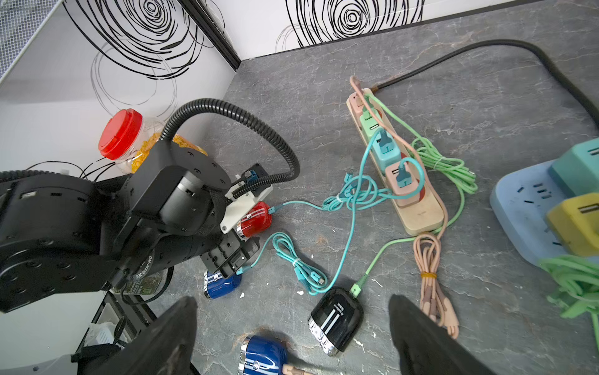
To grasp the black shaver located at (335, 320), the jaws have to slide right.
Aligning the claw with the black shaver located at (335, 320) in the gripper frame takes 53 millimetres to the right and 171 millimetres down.
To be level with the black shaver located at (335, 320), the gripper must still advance 105 millimetres.
